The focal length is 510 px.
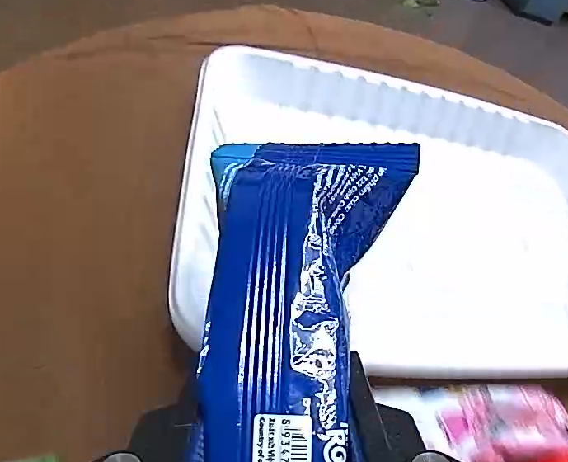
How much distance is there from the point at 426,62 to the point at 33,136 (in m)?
0.33

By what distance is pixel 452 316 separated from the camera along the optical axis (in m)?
0.26

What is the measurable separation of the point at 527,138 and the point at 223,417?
13.40 inches

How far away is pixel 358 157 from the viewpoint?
0.14m

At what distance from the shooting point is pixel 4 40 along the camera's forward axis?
3.946 ft

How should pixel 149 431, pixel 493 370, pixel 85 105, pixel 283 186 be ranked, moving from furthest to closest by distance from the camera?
pixel 85 105
pixel 493 370
pixel 283 186
pixel 149 431

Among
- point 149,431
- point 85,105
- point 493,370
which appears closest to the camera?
point 149,431

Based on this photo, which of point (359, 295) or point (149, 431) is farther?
point (359, 295)

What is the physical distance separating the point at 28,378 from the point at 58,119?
0.16m

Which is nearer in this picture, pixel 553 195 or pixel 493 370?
pixel 493 370

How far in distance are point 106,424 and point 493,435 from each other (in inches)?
6.38

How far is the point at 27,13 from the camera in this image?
4.273 ft

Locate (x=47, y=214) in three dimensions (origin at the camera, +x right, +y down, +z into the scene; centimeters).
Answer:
(-12.0, -0.9, 23.9)

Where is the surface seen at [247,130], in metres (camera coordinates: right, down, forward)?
(-0.022, -0.061, 0.305)

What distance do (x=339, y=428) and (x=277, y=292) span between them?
3.5cm

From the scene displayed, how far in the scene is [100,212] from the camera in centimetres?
24.8

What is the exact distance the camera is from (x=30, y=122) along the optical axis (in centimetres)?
27.3

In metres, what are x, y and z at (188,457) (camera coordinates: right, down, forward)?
(-0.017, 0.040, 0.082)

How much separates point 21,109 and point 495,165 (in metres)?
0.33

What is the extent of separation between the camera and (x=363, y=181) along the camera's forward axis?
5.39 inches

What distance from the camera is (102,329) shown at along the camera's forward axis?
0.691 ft

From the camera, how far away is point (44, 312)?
0.21 meters

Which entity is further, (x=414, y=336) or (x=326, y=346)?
(x=414, y=336)
